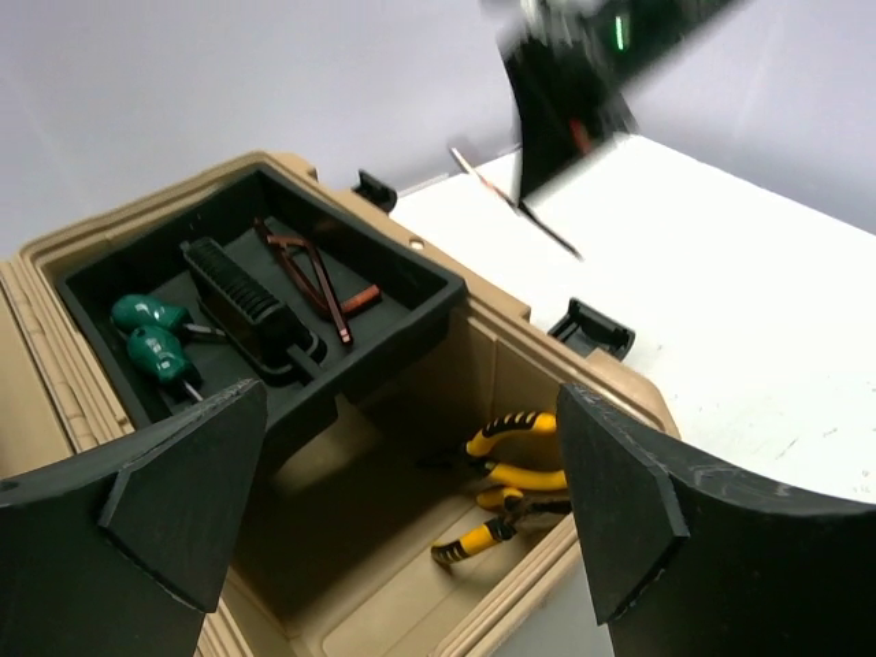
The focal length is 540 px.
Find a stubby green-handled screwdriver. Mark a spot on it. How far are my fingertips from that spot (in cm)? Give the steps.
Where the fingertips would meet: at (408, 394), depth ≈ 14.9 cm
Stubby green-handled screwdriver: at (156, 355), depth ≈ 37.0 cm
Ahead = object depth - fingertip depth = 37.0 - 14.9 = 22.1 cm
Right of the fingertips ≈ -18.2 cm
Down from the fingertips ≈ -0.2 cm
Total distance = √(ahead² + right² + down²) = √(22.1² + (-18.2)² + (-0.2)²) = 28.6 cm
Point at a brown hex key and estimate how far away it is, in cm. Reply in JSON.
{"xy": [330, 308], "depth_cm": 39.8}
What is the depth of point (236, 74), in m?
0.58
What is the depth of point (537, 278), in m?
0.62
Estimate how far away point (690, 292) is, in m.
0.59
